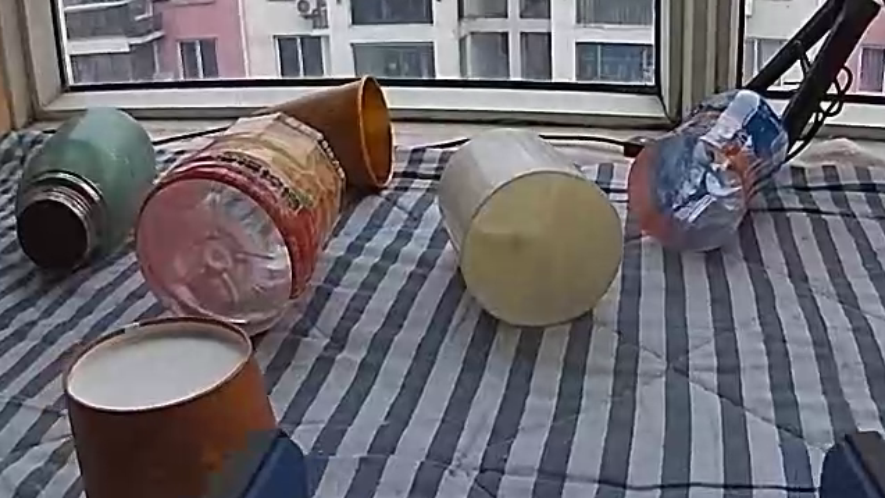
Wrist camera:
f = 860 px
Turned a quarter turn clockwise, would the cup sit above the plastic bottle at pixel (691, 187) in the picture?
Yes

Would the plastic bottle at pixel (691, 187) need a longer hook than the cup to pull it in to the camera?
Yes

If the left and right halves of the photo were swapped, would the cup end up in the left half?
No

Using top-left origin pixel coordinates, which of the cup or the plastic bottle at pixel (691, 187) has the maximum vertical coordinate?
The cup

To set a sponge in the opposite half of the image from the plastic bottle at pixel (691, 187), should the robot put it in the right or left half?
Left

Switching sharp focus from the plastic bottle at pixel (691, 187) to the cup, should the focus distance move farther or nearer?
Nearer

